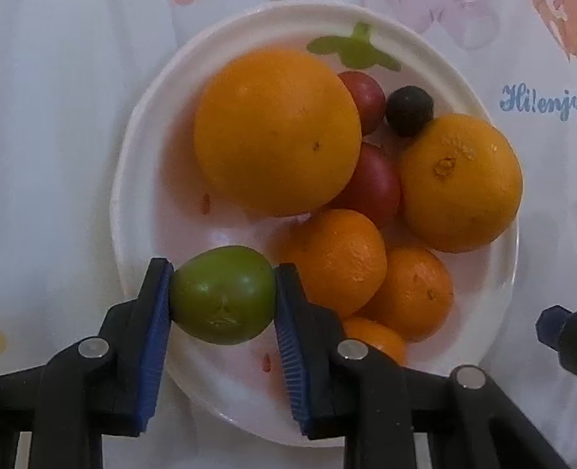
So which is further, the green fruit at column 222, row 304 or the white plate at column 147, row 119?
the white plate
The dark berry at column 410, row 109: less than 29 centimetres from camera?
yes
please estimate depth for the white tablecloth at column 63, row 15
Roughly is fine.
about 13 centimetres
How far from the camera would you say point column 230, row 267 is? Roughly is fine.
about 11 centimetres
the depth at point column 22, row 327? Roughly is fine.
about 12 centimetres
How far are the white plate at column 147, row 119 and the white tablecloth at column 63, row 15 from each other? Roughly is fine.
about 7 centimetres
